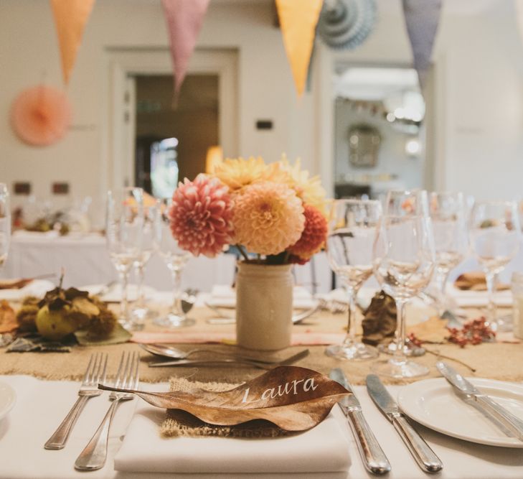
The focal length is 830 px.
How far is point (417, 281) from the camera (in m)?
0.908
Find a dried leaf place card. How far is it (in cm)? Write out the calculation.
Location: (259, 398)
Opposite edges: (102, 388), (349, 394)
Size in the image = sqrt((349 - 102)**2 + (394 - 388)**2) = 247 px
Actual size ~ 21.8 cm
Depth = focal length * actual size / size in the image = 830 * 21.8 / 247 = 73.3 cm
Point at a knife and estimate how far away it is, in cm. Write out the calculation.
Location: (361, 429)
Opposite edges: (334, 369), (381, 473)
Size in the image = sqrt((381 - 334)**2 + (473 - 369)**2) = 114 px
Actual size ~ 9.6 cm
Depth = focal length * actual size / size in the image = 830 * 9.6 / 114 = 69.9 cm
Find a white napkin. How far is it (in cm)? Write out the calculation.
Location: (232, 450)
Opposite edges: (120, 448), (346, 450)
Size in the image = sqrt((346 - 120)**2 + (450 - 448)**2) = 226 px
Actual size ~ 17.8 cm
Depth = focal length * actual size / size in the image = 830 * 17.8 / 226 = 65.4 cm
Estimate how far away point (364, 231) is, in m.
1.008
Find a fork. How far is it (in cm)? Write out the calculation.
Location: (102, 433)
Opposite edges: (86, 469), (136, 352)
Size in the image = sqrt((136 - 86)**2 + (469 - 352)**2) = 127 px
Actual size ~ 10.8 cm
Depth = focal length * actual size / size in the image = 830 * 10.8 / 127 = 70.6 cm
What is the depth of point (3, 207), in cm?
100.8
